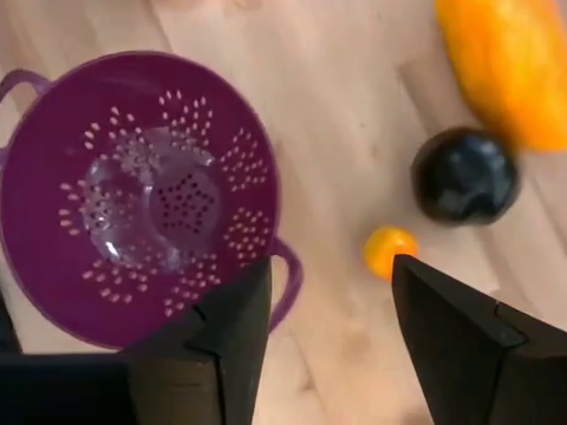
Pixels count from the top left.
1. For alignment with the dark ball at column 468, row 177, is a rightward move of the end effector required? (yes/no)
Yes.
2. Relative to the gripper, how far over to the left or right is the purple bowl at column 58, row 224, in inches?
6.0 inches left to line up with the purple bowl at column 58, row 224.
3. Project the fingertip-to-dark ball at column 468, row 177 vector onto the approach axis: how long is it, in inches?
The dark ball at column 468, row 177: 3.8 inches.
4. how far till the fingertips are even with the purple bowl at column 58, row 224
I need it in inches.
Close to 4.2 inches.
